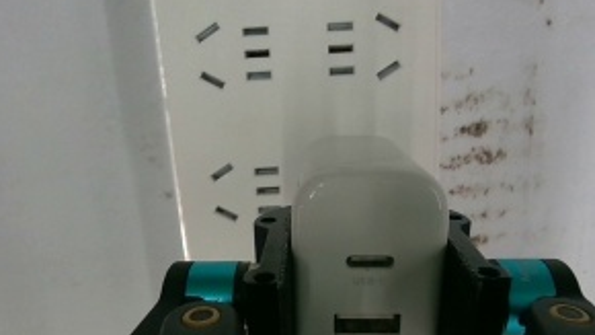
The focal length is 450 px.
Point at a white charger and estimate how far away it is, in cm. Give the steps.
Location: (370, 204)
Edges: (296, 270), (442, 270)
Size in pixels = 442 - 296 = 146 px
True size ≈ 2.9 cm
Depth = focal length * true size / size in pixels = 450 * 2.9 / 146 = 8.9 cm
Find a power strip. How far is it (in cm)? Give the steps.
Location: (300, 52)
Edges: (171, 116), (438, 116)
Size in pixels = 438 - 171 = 267 px
True size ≈ 8.3 cm
Depth = focal length * true size / size in pixels = 450 * 8.3 / 267 = 14.0 cm
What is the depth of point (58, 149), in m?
0.17
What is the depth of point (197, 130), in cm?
14.0
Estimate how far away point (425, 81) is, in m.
0.14
